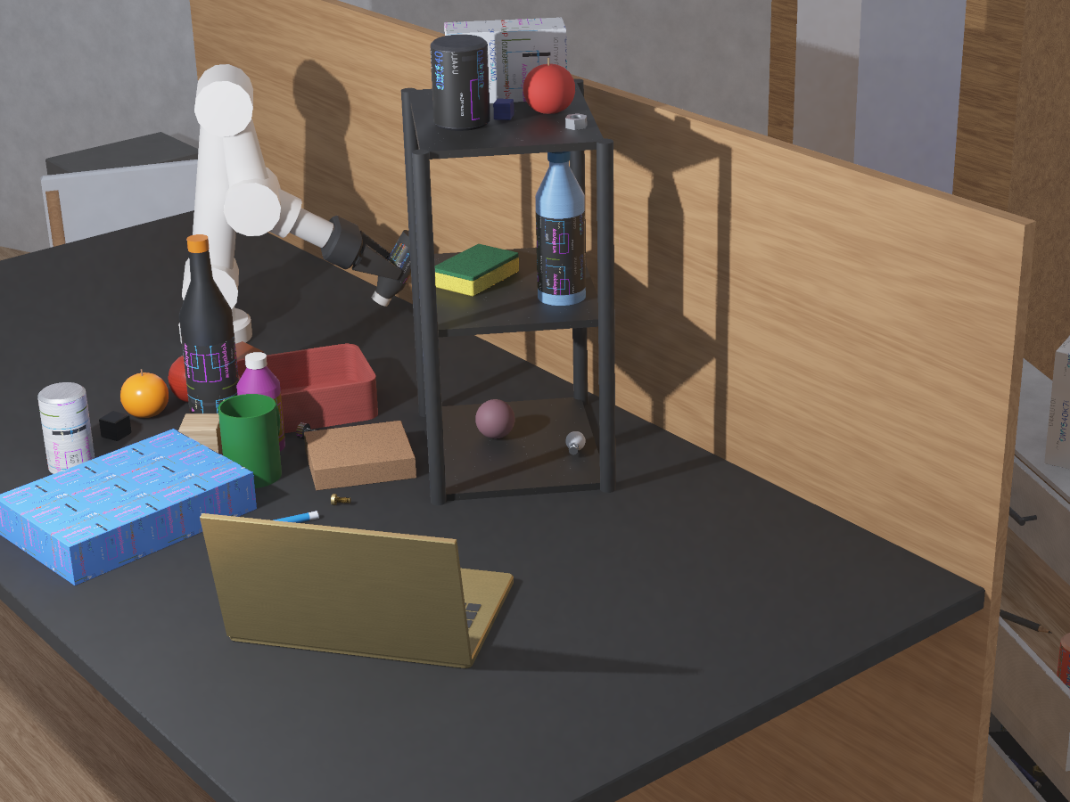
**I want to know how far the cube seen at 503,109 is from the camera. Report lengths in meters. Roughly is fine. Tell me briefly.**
2.5 metres from the camera.

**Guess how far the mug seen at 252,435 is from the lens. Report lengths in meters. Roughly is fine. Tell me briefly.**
Around 2.6 metres.

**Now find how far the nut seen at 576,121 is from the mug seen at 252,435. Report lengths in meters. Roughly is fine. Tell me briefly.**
About 0.6 metres, straight-line.

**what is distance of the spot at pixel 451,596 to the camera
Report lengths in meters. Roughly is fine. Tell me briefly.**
Estimated at 2.2 metres.

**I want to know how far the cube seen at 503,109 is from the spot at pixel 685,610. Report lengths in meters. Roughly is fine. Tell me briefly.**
approx 0.7 metres

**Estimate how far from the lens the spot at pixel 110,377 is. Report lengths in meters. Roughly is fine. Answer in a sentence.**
The spot at pixel 110,377 sits about 3.0 metres away.

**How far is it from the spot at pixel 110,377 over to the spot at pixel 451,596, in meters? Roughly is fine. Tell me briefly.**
Somewhere around 1.1 metres.

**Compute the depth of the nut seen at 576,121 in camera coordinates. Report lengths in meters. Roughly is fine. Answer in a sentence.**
It's roughly 2.5 metres from the lens.

